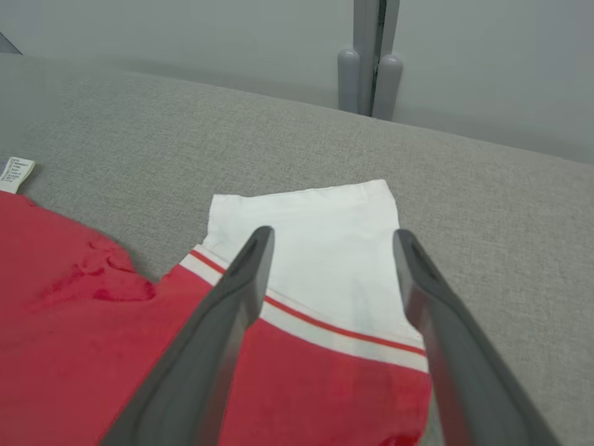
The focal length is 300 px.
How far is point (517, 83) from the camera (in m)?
0.456
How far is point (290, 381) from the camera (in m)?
0.167
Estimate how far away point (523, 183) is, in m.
0.240
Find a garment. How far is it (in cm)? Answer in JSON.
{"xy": [61, 326], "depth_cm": 17.7}
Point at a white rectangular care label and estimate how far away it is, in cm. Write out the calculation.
Position in the image: (20, 166)
Edges: (3, 191), (24, 159)
Size in the image = √((24 - 3)² + (191 - 159)²) = 38 px
Real size ≈ 3.1 cm
Distance from the camera = focal length · real size / size in the image = 300 · 3.1 / 38 = 24.5 cm
